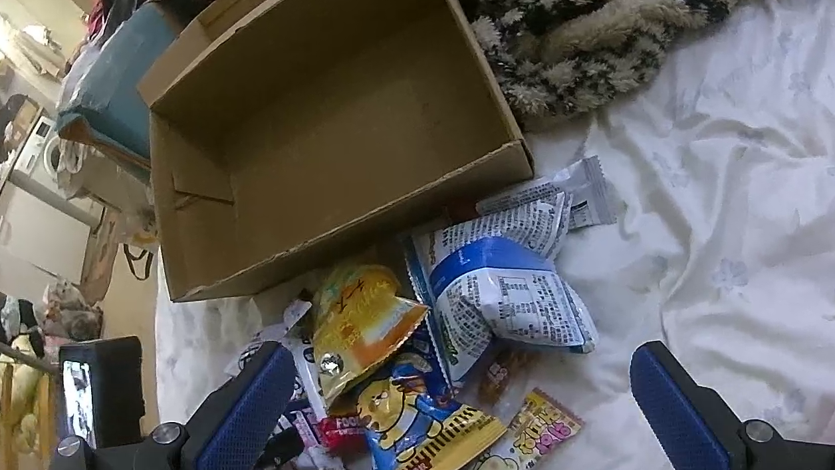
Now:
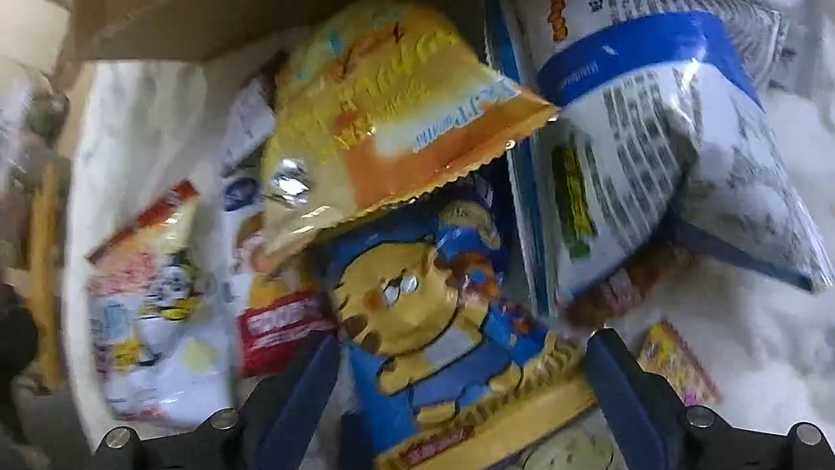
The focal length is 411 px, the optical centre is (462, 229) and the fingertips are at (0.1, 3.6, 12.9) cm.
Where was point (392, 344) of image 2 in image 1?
[383, 425]
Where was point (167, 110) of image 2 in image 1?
[233, 328]
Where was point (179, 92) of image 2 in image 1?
[240, 316]
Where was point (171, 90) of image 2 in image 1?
[233, 315]
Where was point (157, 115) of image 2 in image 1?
[227, 332]
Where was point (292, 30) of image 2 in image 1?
[309, 272]
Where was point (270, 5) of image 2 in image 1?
[293, 267]
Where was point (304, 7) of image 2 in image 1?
[312, 264]
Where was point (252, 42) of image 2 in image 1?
[285, 281]
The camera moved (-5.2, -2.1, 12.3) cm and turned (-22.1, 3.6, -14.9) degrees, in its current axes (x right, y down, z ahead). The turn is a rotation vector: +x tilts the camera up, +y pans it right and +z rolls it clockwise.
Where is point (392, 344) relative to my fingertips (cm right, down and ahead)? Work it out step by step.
Same point in image 1: (383, 425)
Lens distortion: too large to triangulate
Depth ≈ 10.7 cm
Right of the camera = (x - centre x) × depth / focal length = (392 - 462) × 10.7 / 411 = -1.8 cm
Down from the camera = (y - centre y) × depth / focal length = (344 - 229) × 10.7 / 411 = 3.0 cm
Offset = (right, down, depth) - fingertips = (-1.8, 3.0, 10.7) - (0.1, 3.6, 12.9) = (-1.9, -0.6, -2.2) cm
Between the fingers? maybe
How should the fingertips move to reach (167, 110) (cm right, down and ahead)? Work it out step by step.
Same point in image 1: (233, 328)
Lens distortion: too large to triangulate
Depth ≈ 19.5 cm
Right of the camera ≈ -18.0 cm
Down from the camera ≈ -7.3 cm
Offset = (right, down, depth) - fingertips = (-18.0, -7.3, 19.5) - (0.1, 3.6, 12.9) = (-18.1, -10.9, 6.6) cm
Between the fingers? no
